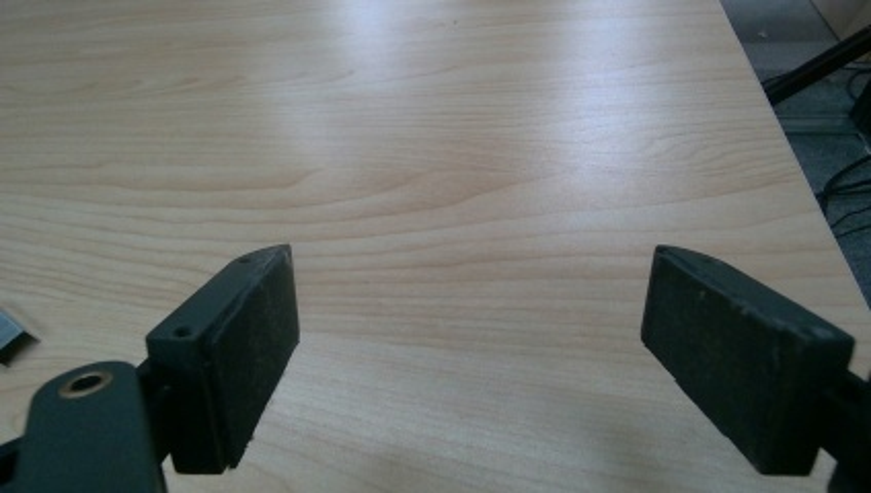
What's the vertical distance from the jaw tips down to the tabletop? 3.3 cm
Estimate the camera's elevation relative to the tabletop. 12.2 cm
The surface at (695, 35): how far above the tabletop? 0.0 cm
